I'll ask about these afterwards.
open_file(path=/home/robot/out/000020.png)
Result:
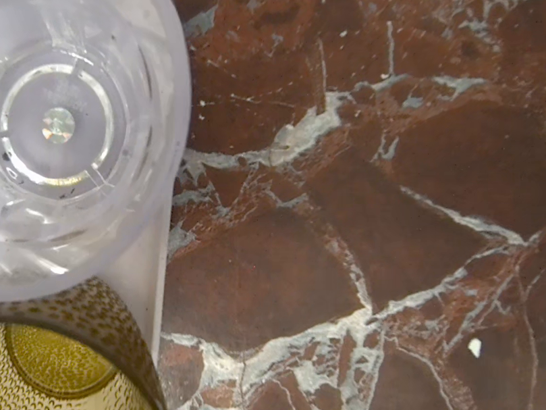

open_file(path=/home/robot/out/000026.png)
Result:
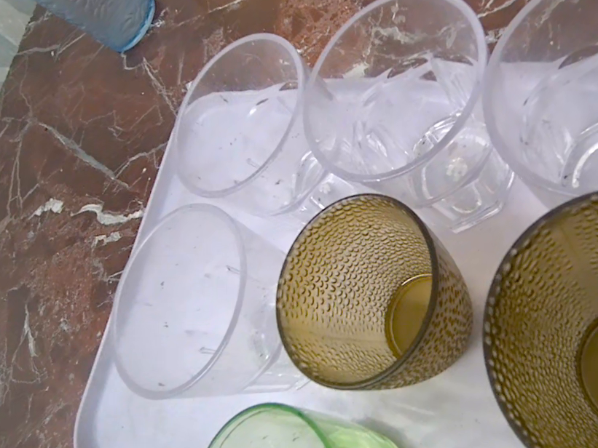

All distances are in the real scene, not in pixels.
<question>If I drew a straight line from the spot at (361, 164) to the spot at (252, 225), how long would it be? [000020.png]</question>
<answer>Roughly 5.1 cm</answer>
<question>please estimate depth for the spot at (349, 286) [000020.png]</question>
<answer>Roughly 21.6 cm</answer>
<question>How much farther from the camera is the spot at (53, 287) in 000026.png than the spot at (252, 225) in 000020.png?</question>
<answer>28.4 cm</answer>
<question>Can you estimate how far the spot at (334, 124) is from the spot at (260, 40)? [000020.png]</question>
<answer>Roughly 4.5 cm</answer>
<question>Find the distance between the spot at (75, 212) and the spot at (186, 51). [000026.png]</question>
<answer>Roughly 17.3 cm</answer>
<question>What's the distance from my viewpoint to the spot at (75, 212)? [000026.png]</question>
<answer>Roughly 50.3 cm</answer>
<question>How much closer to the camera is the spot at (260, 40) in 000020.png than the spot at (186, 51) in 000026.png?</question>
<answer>28.6 cm</answer>
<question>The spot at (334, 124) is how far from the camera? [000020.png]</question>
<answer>Roughly 20.7 cm</answer>
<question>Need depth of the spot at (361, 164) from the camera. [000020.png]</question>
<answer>Roughly 21.2 cm</answer>
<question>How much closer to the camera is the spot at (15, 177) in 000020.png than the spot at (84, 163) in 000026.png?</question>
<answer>35.9 cm</answer>
